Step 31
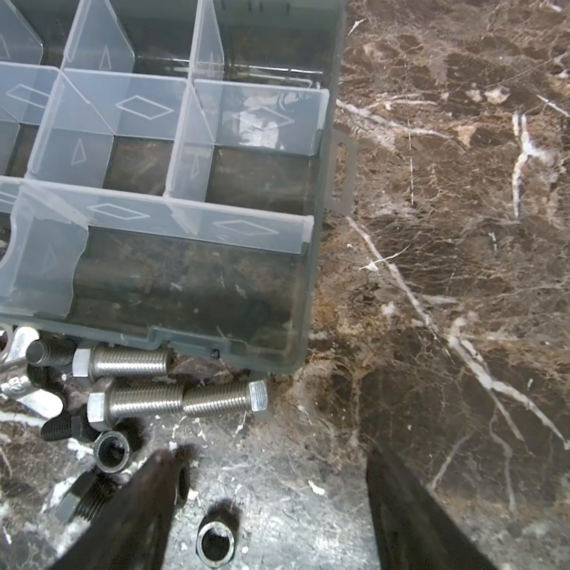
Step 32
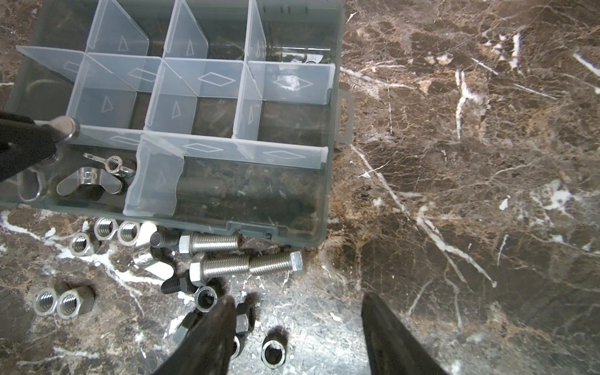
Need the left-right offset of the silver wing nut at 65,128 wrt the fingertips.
14.6 centimeters left.
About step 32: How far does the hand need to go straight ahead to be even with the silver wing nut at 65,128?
Estimated 7.3 centimeters.
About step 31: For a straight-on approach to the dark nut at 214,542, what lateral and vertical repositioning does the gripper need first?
3.0 centimeters left and 10.6 centimeters down should do it.
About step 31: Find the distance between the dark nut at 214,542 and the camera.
Approximately 17.1 centimeters.
